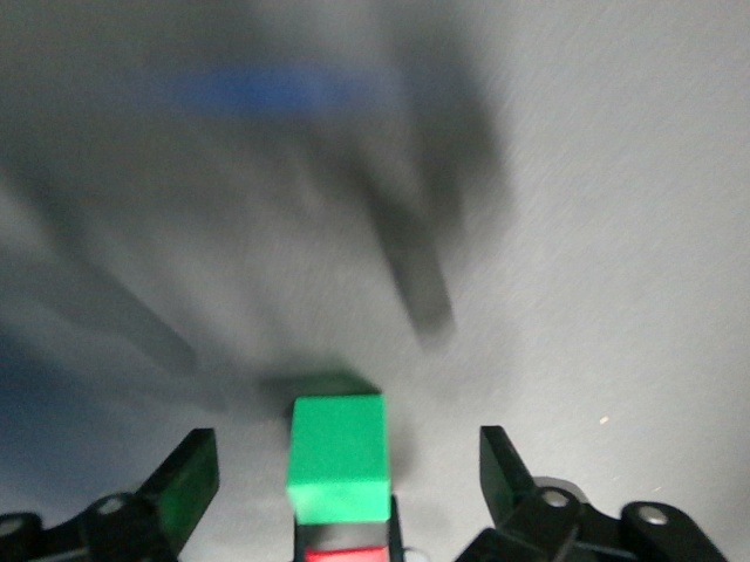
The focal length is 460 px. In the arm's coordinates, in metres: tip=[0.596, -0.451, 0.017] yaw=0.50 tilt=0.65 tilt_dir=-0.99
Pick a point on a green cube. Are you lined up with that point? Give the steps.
Green cube: at (338, 457)
Spot straight below the gripper: (350, 457)
Gap right in the picture ≈ -0.004 m
Gap up in the picture ≈ 0.014 m
Picture right, in the arm's axes = (cos(yaw), sin(yaw)) = (cos(0.50), sin(0.50)) = (0.878, 0.479)
Picture up, in the arm's axes = (-sin(yaw), cos(yaw)) = (-0.479, 0.878)
Move = gap right * picture right + gap up * picture up = -0.004 * (0.878, 0.479) + 0.014 * (-0.479, 0.878) = (-0.010, 0.010) m
New position = tip + move = (0.596, -0.451) + (-0.010, 0.010) = (0.586, -0.441) m
Distance to move = sqrt((-0.010)^2 + 0.010^2) = 0.014 m
Lined up (within 0.02 m)? 0.014 < 0.02, so yes
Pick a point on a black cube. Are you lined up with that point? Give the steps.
Black cube: at (342, 536)
Spot straight below the gripper: (350, 457)
Gap right in the picture ≈ -0.007 m
Gap up in the picture ≈ -0.048 m
Picture right, in the arm's axes = (cos(yaw), sin(yaw)) = (cos(0.50), sin(0.50)) = (0.878, 0.479)
Picture up, in the arm's axes = (-sin(yaw), cos(yaw)) = (-0.479, 0.878)
Move = gap right * picture right + gap up * picture up = -0.007 * (0.878, 0.479) + (-0.048) * (-0.479, 0.878) = (0.017, -0.045) m
New position = tip + move = (0.596, -0.451) + (0.017, -0.045) = (0.613, -0.496) m
Distance to move = sqrt(0.017^2 + (-0.045)^2) = 0.048 m
Lined up (within 0.02 m)? 0.048 >= 0.02, so no
